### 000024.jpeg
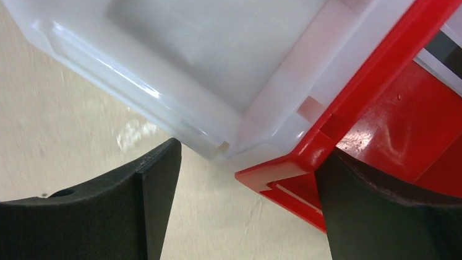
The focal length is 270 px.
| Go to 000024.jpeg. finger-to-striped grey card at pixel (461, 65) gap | 13.9 centimetres |
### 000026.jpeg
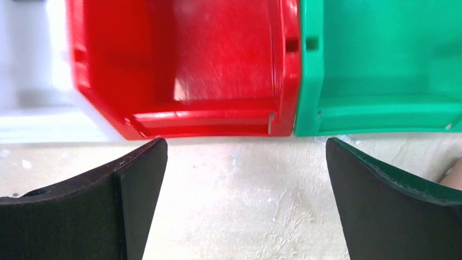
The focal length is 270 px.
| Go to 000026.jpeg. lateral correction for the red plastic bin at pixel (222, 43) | 1.9 centimetres left |
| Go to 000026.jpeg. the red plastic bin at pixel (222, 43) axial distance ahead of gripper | 9.7 centimetres |
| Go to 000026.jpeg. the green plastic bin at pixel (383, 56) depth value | 20.6 centimetres |
